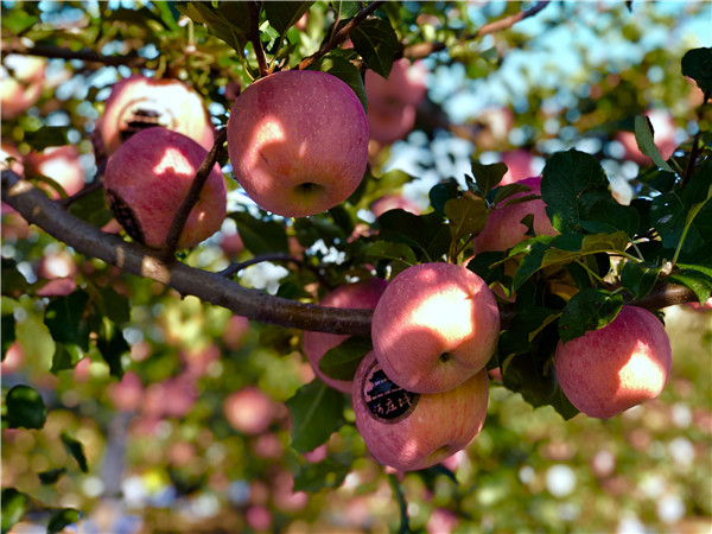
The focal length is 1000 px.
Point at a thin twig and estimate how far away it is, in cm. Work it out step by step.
Pixel: (192, 196)
Edges: (164, 258), (226, 128)
Apparent size = √((226 − 164)² + (258 − 128)²) = 144 px
True size ≈ 8.3 cm
Depth = focal length × true size ÷ apparent size = 1000 × 8.3 ÷ 144 = 57.6 cm
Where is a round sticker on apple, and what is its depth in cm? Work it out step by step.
Pixel: (386, 396)
Edges: (364, 375), (406, 417)
Apparent size = √((406 − 364)² + (417 − 375)²) = 59 px
True size ≈ 3.5 cm
Depth = focal length × true size ÷ apparent size = 1000 × 3.5 ÷ 59 = 59.3 cm
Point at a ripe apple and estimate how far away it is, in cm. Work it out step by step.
Pixel: (298, 141)
Edges: (293, 70), (303, 216)
Apparent size = √((303 − 293)² + (216 − 70)²) = 146 px
True size ≈ 7.8 cm
Depth = focal length × true size ÷ apparent size = 1000 × 7.8 ÷ 146 = 53.4 cm
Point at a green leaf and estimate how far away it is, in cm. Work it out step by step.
Pixel: (315, 414)
Edges: (302, 451), (325, 385)
Apparent size = √((325 − 302)² + (451 − 385)²) = 70 px
True size ≈ 5.3 cm
Depth = focal length × true size ÷ apparent size = 1000 × 5.3 ÷ 70 = 75.7 cm
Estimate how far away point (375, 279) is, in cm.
71.7
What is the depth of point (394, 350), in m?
0.55
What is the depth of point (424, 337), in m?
0.54
